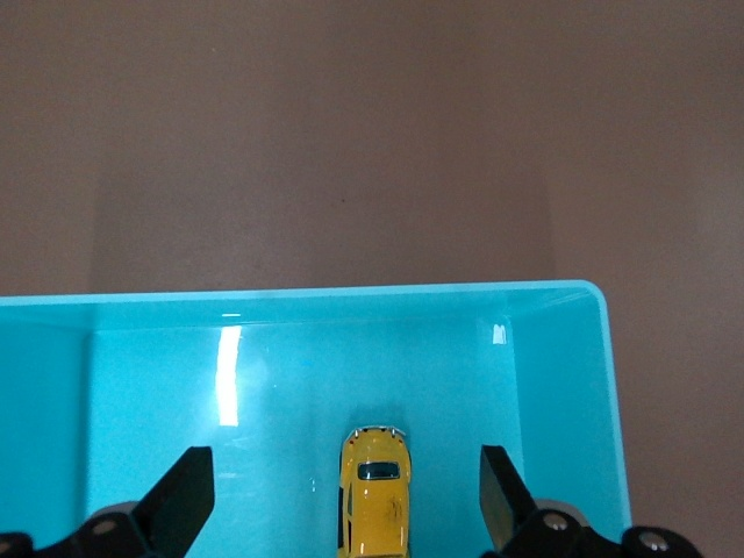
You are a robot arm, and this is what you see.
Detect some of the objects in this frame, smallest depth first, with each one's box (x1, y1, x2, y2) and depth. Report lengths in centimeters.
yellow toy car: [337, 427, 412, 558]; 26.8 cm
blue plastic bin: [0, 281, 630, 558]; 28.8 cm

